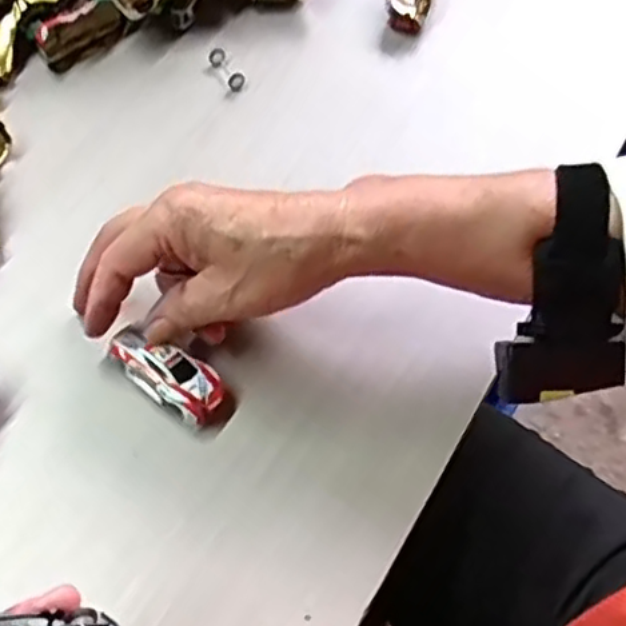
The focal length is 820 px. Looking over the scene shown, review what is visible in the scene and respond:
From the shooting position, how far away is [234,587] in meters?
0.357

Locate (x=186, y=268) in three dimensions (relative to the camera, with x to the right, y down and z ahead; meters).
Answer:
(-0.059, -0.020, 0.381)

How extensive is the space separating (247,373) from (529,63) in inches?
16.30

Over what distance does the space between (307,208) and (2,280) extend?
184 millimetres

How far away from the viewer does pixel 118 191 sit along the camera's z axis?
482 mm

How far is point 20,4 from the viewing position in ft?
1.732

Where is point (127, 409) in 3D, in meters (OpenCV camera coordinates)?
(-0.091, 0.047, 0.401)

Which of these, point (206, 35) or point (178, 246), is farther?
point (206, 35)

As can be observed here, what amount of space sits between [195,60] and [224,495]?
30.0 centimetres

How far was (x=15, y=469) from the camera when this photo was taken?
15.21 inches

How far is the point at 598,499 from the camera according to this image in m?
0.573

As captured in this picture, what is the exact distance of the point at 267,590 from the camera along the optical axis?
358 mm

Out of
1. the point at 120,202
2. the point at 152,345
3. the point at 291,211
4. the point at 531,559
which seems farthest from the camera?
the point at 531,559

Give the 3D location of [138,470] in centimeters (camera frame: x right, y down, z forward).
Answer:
(-8.3, 7.4, 38.4)

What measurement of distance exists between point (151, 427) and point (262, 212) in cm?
12.0

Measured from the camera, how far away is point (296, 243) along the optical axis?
35.5 cm

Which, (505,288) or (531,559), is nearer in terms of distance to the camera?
(505,288)

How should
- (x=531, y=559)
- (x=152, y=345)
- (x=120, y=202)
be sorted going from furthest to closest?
(x=531, y=559), (x=120, y=202), (x=152, y=345)

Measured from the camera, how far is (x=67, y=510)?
1.239 ft

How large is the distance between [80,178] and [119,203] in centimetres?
3.2

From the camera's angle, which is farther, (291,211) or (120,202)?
(120,202)

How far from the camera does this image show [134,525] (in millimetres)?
372

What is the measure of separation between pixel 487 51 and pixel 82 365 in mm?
437
